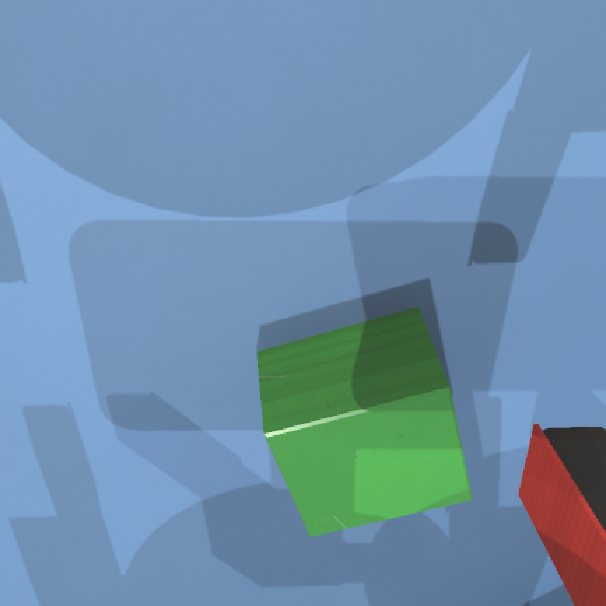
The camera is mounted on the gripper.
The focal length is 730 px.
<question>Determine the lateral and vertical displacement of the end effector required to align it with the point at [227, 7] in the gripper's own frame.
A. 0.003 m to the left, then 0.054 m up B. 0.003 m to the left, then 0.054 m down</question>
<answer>A</answer>
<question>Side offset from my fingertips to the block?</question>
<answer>0.018 m to the right</answer>
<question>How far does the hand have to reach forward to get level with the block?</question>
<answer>0.018 m</answer>
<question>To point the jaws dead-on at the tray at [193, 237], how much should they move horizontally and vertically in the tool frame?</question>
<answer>0.009 m to the left, then 0.019 m up</answer>
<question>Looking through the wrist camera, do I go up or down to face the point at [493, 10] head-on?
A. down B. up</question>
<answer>B</answer>
